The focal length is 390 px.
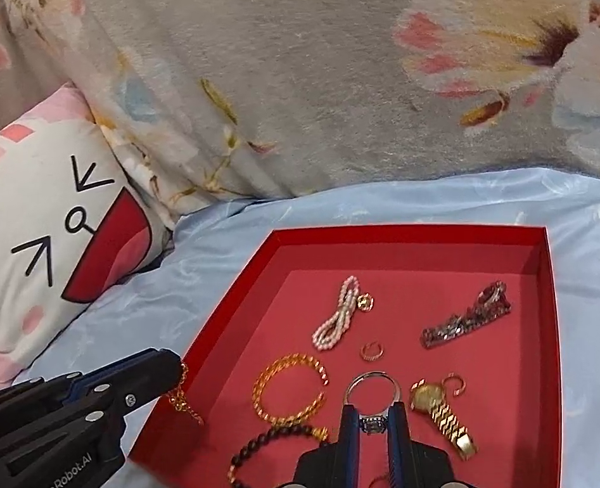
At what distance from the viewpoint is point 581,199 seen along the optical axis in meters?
0.30

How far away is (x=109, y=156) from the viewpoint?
22.66 inches

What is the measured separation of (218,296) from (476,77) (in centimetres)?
33.1

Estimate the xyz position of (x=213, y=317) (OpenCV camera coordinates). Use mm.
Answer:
(-68, 55, 296)

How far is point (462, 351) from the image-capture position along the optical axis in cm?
24.9

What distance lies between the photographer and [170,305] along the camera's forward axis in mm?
415

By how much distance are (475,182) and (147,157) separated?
0.49m

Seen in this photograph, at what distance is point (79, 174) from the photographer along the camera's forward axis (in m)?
0.51

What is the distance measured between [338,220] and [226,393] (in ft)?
0.73

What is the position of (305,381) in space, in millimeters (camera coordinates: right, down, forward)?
(3, 100, 274)

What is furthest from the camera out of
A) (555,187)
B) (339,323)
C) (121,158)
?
(121,158)

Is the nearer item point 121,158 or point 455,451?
point 455,451

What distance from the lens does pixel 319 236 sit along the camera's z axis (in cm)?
35.8

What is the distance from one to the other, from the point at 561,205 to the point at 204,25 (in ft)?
1.34

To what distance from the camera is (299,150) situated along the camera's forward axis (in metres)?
0.46

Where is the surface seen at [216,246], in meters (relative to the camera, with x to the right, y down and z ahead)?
(-0.099, 0.001, 0.457)

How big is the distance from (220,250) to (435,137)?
0.27 metres

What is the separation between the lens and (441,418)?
202 millimetres

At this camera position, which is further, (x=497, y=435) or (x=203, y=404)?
(x=203, y=404)

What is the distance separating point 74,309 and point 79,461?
18.59 inches

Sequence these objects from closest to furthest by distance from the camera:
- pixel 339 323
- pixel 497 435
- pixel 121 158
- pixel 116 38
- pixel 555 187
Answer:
pixel 497 435 < pixel 339 323 < pixel 555 187 < pixel 116 38 < pixel 121 158

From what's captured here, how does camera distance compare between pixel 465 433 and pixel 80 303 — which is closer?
pixel 465 433

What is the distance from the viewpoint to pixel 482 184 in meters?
0.37
